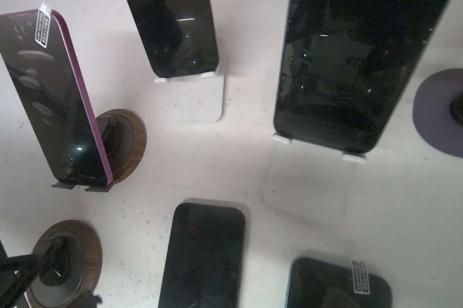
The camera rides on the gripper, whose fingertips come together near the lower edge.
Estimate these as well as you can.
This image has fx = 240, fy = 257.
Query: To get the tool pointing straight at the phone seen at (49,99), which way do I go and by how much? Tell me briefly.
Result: 5.8 inches left and 1.8 inches up, roughly.
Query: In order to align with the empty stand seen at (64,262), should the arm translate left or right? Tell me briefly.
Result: Going by the photo, left.
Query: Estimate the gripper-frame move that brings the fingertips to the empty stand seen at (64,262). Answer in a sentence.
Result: The gripper should go 6.2 inches left, 4.1 inches down and 4.6 inches forward.
